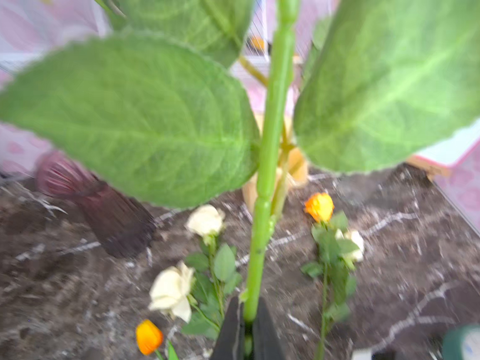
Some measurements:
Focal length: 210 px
need width of the small orange tulip at (148, 334) 4.7 cm.
